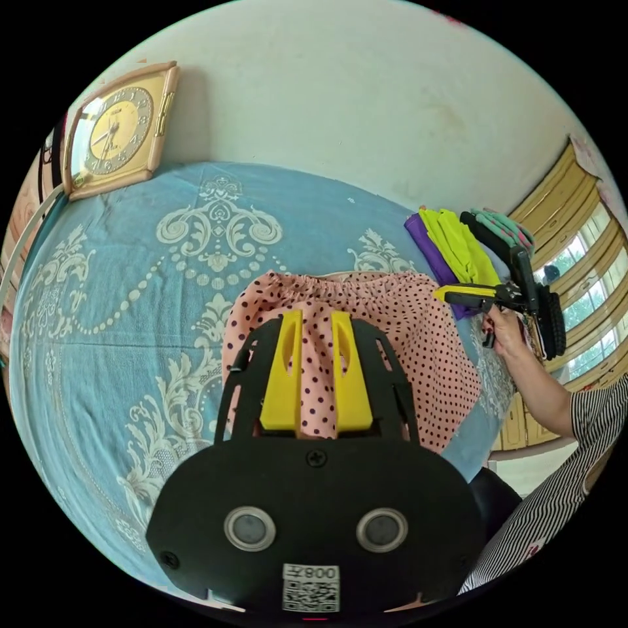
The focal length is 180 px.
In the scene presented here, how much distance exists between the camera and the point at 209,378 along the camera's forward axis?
22.0 cm

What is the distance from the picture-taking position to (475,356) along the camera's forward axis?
0.49 m

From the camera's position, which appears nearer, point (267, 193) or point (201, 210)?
point (201, 210)

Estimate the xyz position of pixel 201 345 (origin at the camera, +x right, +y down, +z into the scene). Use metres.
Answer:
(-0.166, 0.038, 0.234)

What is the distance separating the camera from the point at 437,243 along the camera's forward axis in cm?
56.1

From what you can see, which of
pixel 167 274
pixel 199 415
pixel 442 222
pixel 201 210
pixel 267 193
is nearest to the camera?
pixel 199 415

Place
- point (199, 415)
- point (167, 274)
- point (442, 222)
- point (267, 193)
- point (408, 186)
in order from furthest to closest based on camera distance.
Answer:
1. point (408, 186)
2. point (442, 222)
3. point (267, 193)
4. point (167, 274)
5. point (199, 415)

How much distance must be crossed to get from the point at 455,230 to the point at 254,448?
2.860 feet

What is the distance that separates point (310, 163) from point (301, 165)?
0.03 metres

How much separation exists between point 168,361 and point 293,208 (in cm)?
45.0

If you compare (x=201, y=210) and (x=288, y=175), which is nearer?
(x=201, y=210)

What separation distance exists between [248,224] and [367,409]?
42.2cm

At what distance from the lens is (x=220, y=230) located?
0.33m

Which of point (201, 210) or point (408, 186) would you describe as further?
point (408, 186)

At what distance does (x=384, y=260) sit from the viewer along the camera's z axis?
0.49 metres

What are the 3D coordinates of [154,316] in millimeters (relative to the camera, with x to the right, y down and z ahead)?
(-252, -4, 217)

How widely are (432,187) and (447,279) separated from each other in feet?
2.07

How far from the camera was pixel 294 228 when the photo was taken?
1.322 feet

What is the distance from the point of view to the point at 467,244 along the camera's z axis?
1.835 ft

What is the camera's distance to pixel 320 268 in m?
0.38

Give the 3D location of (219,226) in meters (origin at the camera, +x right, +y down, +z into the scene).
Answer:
(-0.207, -0.198, 0.330)

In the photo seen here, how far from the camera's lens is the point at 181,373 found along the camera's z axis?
20.6 centimetres

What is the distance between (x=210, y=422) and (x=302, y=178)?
71.0 cm
